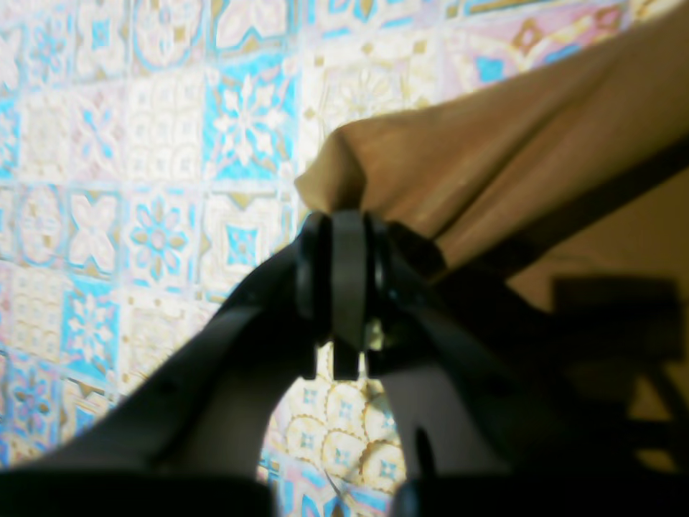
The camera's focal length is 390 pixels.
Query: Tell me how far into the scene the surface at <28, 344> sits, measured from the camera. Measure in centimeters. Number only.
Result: 42.0
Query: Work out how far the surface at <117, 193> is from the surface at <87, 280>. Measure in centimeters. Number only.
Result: 9.1
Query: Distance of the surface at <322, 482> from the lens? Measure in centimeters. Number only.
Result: 24.4
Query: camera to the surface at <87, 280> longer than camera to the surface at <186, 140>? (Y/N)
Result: Y.
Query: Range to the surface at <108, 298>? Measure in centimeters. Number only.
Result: 35.3
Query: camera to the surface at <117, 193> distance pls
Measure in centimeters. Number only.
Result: 35.1
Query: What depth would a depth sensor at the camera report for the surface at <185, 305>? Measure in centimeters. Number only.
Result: 30.6
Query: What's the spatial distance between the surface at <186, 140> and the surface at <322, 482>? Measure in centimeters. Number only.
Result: 26.7
